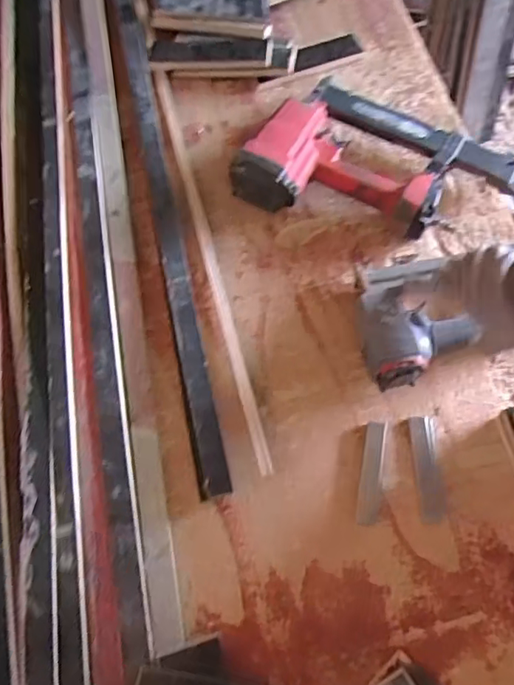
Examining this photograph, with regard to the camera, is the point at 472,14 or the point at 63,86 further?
the point at 472,14

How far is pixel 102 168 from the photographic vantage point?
733 millimetres

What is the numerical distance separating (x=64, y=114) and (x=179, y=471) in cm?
53.2

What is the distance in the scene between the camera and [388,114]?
2.503ft

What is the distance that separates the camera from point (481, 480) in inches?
23.90

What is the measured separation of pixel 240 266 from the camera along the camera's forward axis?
0.708 metres

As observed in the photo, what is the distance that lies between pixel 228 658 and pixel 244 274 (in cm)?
43.5

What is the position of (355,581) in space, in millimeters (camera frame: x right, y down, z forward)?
(103, 250, 564)

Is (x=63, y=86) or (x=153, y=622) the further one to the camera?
(x=63, y=86)

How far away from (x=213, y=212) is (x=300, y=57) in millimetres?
303

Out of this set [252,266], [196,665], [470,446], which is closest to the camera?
[196,665]

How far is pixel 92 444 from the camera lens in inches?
23.20

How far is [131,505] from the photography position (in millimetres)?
575

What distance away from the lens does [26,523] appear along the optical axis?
21.56 inches

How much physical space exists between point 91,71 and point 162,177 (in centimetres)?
22.3

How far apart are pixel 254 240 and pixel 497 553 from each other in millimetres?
472

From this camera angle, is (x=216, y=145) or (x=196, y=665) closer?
(x=196, y=665)

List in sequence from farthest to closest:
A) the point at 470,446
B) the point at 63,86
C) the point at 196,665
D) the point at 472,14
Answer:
1. the point at 472,14
2. the point at 63,86
3. the point at 470,446
4. the point at 196,665

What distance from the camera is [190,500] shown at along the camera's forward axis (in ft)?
1.942

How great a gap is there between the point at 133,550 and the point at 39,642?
114mm

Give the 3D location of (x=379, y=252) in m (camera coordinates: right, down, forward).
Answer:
(0.165, -0.120, 0.721)

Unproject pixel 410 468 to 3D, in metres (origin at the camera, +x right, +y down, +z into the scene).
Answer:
(0.172, 0.142, 0.606)

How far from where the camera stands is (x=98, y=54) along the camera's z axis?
2.686 ft
